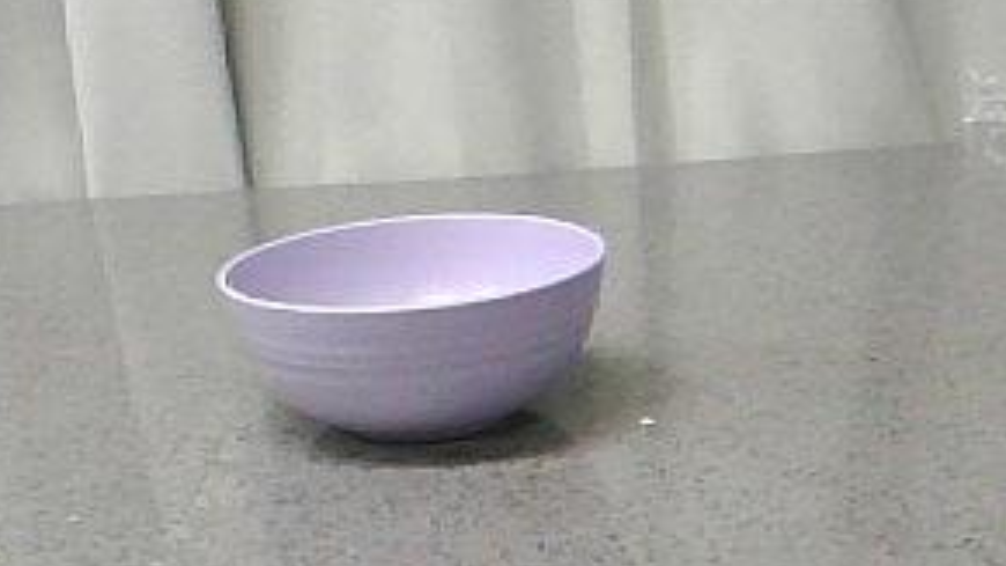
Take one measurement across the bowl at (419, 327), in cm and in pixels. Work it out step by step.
True size ≈ 11.4 cm
Edge pixels: (245, 340), (591, 315)
Size in the image = √((591 − 245)² + (340 − 315)²) = 347 px
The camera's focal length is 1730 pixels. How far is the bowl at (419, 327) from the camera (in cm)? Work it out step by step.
Depth = focal length × true size / size in the image = 1730 × 11.4 / 347 = 56.8 cm
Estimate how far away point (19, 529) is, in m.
0.544
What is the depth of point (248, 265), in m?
0.620
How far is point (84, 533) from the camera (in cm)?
53.8
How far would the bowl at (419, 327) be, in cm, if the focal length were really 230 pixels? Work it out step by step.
Depth = focal length × true size / size in the image = 230 × 11.4 / 347 = 7.6 cm
